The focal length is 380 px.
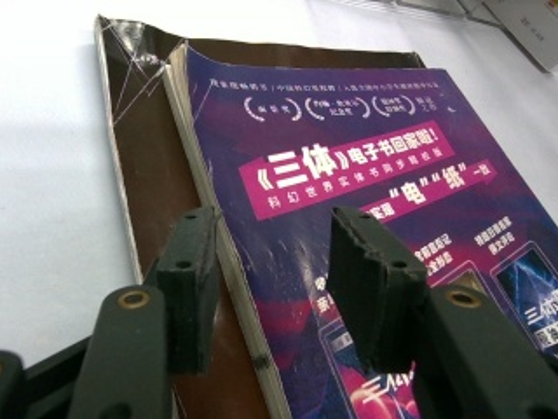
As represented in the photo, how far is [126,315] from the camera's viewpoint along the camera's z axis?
0.207ft

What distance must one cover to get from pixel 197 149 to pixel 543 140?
0.863 ft

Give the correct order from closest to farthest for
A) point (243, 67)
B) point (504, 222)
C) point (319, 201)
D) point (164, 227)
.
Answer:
1. point (164, 227)
2. point (319, 201)
3. point (243, 67)
4. point (504, 222)

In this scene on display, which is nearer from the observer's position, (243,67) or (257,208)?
(257,208)

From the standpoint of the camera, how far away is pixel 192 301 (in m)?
0.071

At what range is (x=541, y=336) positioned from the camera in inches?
6.76

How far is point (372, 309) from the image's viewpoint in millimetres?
78

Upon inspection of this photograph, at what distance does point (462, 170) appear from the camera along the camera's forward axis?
8.18 inches

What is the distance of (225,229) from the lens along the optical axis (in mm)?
135

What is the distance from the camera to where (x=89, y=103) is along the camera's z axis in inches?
6.04

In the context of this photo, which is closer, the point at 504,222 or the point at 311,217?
the point at 311,217

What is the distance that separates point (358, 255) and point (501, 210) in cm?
15.3

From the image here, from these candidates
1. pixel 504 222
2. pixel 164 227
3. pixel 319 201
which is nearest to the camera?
pixel 164 227

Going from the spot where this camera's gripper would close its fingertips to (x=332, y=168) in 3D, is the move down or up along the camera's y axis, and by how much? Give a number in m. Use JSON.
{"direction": "up", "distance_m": 0.026}

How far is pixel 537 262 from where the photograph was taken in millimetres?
195

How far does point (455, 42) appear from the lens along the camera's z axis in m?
0.317

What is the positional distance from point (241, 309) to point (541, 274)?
15.2cm

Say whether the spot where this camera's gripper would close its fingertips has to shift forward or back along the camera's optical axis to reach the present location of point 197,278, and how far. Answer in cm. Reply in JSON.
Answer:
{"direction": "back", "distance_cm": 4.2}

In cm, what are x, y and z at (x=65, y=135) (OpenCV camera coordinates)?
(-8.5, -2.9, 14.2)

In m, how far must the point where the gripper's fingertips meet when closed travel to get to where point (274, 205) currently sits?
0.036

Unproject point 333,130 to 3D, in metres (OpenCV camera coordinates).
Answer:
(0.026, -0.038, 0.184)

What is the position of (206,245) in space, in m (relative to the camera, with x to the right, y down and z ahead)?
(-0.016, 0.008, 0.084)

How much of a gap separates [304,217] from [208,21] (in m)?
0.138

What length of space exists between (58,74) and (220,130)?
75 millimetres

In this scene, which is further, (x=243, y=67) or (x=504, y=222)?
(x=504, y=222)

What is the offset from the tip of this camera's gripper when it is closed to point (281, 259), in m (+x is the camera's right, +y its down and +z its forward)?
(0.002, 0.011, 0.024)

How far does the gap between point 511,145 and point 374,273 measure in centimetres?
24.2
